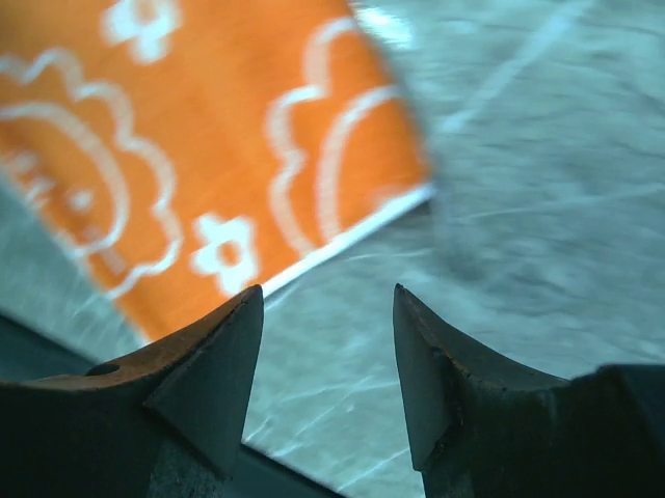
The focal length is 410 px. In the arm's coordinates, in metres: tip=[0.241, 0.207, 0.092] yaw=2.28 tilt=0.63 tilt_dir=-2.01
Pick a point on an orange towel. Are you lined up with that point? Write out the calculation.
Orange towel: at (204, 147)
Going straight down, the gripper lands at: (373, 238)
Gap right in the image ≈ -0.094 m
Gap up in the image ≈ 0.047 m
Image right, in the arm's axes = (cos(yaw), sin(yaw)) = (cos(2.28), sin(2.28)) = (-0.651, 0.759)
Image up, in the arm's axes = (-sin(yaw), cos(yaw)) = (-0.759, -0.651)
Move = gap right · image right + gap up · image up = -0.094 · (-0.651, 0.759) + 0.047 · (-0.759, -0.651) = (0.026, -0.102) m
New position = tip + move = (0.241, 0.207) + (0.026, -0.102) = (0.267, 0.105) m
Distance to move = √(0.026² + (-0.102)²) = 0.105 m
Lined up (within 0.02 m)? 0.105 ≥ 0.02, so no
